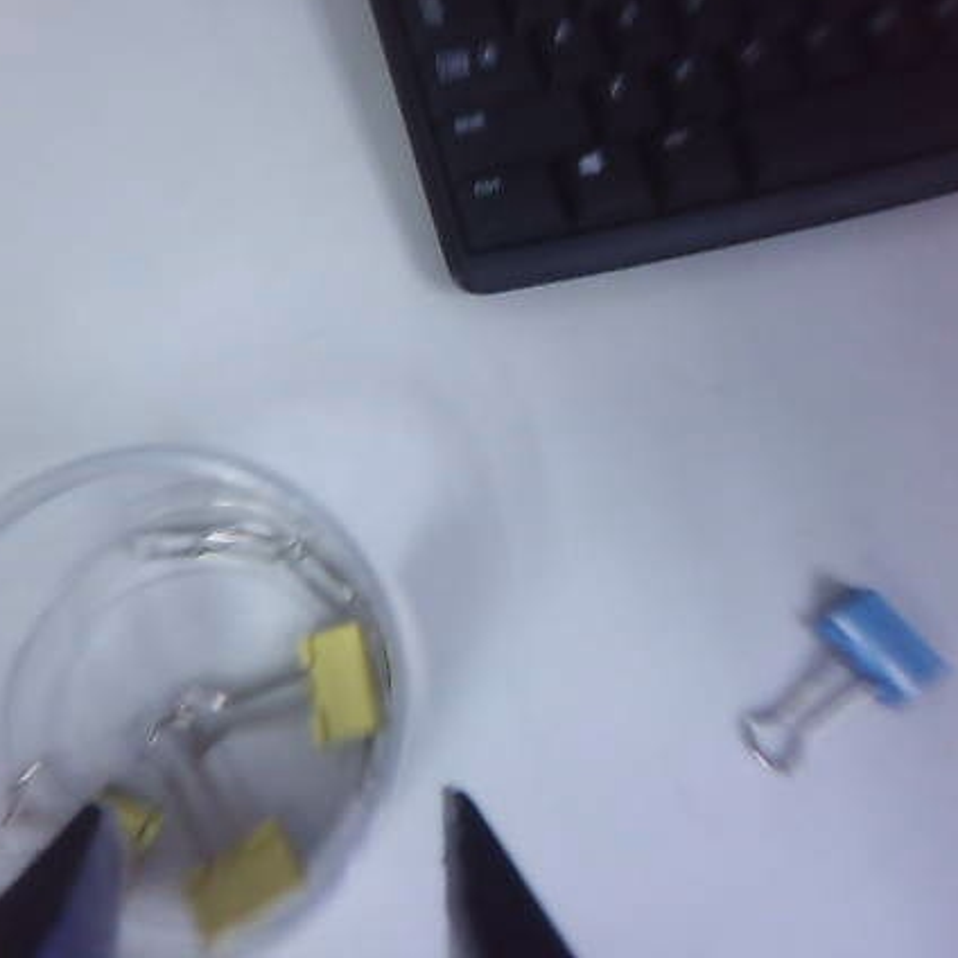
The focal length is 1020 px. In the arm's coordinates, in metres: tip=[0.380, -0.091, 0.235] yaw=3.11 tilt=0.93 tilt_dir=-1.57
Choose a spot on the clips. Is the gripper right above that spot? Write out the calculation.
Clips: at (346, 683)
Going straight down, the gripper lands at: (360, 862)
Error right in the picture ~ -0.004 m
Error up in the picture ~ 0.038 m
Picture right, in the arm's axes = (cos(yaw), sin(yaw)) = (cos(3.11), sin(3.11)) = (-1.000, 0.032)
Picture up, in the arm's axes = (-sin(yaw), cos(yaw)) = (-0.032, -1.000)
Move = error right * picture right + error up * picture up = -0.004 * (-1.000, 0.032) + 0.038 * (-0.032, -1.000) = (0.003, -0.038) m
Target = tip + move = (0.380, -0.091) + (0.003, -0.038) = (0.383, -0.129) m
Distance to move = sqrt(0.003**2 + (-0.038)**2) = 0.038 m
Lined up (within 0.02 m)? 0.038 >= 0.02, so no
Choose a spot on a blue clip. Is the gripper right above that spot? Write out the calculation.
Blue clip: at (848, 665)
Going straight down, the gripper lands at: (360, 862)
Error right in the picture ~ 0.118 m
Error up in the picture ~ 0.047 m
Picture right, in the arm's axes = (cos(yaw), sin(yaw)) = (cos(3.11), sin(3.11)) = (-1.000, 0.032)
Picture up, in the arm's axes = (-sin(yaw), cos(yaw)) = (-0.032, -1.000)
Move = error right * picture right + error up * picture up = 0.118 * (-1.000, 0.032) + 0.047 * (-0.032, -1.000) = (-0.120, -0.043) m
Target = tip + move = (0.380, -0.091) + (-0.120, -0.043) = (0.260, -0.134) m
Distance to move = sqrt((-0.120)**2 + (-0.043)**2) = 0.127 m
Lined up (within 0.02 m)? 0.127 >= 0.02, so no
